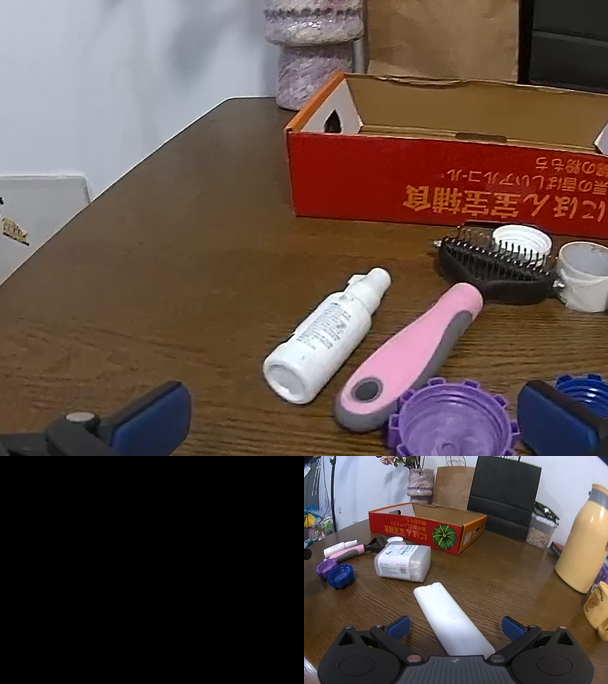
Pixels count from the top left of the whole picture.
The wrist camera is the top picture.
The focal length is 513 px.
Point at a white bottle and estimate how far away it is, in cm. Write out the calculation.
Position in the image: (323, 337)
Endpoints: (310, 314), (354, 350)
Size in the image = √((354 - 310)² + (350 - 314)²) = 57 px
Actual size ≈ 2.7 cm
Distance = focal length · actual size / size in the image = 513 · 2.7 / 57 = 24.3 cm
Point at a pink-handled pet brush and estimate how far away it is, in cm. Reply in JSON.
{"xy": [414, 343], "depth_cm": 24.1}
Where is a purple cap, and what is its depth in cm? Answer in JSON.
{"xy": [451, 437], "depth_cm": 20.0}
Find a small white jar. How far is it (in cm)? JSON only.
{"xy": [589, 274], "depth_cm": 28.5}
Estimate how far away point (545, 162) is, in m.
0.34
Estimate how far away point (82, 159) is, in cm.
88.9
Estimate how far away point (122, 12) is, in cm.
72.5
